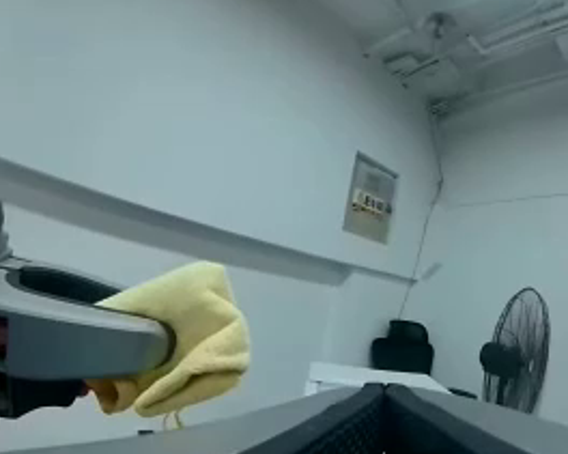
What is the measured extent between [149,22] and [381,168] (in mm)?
1716

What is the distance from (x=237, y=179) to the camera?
169.8 cm

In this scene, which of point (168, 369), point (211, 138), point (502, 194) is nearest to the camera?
point (168, 369)

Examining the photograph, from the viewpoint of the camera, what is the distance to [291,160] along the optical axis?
6.117ft

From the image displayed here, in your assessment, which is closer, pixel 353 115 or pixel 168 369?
pixel 168 369

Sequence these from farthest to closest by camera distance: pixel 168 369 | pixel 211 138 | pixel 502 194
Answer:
pixel 502 194 → pixel 211 138 → pixel 168 369

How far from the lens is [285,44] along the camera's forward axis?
6.049 ft

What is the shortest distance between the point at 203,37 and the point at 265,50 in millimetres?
366

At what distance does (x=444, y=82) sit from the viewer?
2.32 meters

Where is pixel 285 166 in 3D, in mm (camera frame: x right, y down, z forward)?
(0, -338, 1842)

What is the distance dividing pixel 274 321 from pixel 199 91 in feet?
4.33

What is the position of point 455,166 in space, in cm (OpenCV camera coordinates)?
(143.1, -52.6, 246.5)

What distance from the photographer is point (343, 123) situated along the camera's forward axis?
81.67 inches

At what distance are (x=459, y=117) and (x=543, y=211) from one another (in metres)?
1.21

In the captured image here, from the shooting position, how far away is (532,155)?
1876mm

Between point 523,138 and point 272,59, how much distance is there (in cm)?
190.9

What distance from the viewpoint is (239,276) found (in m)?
1.83

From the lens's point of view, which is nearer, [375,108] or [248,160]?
[248,160]

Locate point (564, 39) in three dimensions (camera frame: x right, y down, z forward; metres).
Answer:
(1.866, -1.364, 1.509)

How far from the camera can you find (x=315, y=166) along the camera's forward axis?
6.390 feet

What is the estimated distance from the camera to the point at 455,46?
6.321ft

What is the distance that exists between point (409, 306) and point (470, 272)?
1.892ft

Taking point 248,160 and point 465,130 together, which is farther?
point 465,130
